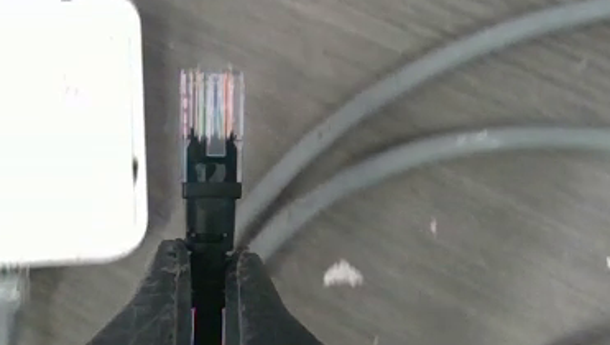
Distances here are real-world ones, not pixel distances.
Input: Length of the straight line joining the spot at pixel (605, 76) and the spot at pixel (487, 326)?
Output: ~7.1 cm.
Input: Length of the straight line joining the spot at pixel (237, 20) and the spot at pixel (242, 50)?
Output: ~0.8 cm.
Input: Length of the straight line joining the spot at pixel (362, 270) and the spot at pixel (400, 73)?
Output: ~5.3 cm.
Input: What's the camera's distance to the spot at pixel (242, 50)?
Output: ~19.6 cm.
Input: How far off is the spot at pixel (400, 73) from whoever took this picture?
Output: ~19.1 cm.
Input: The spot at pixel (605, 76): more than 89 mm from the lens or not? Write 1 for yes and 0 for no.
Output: 1
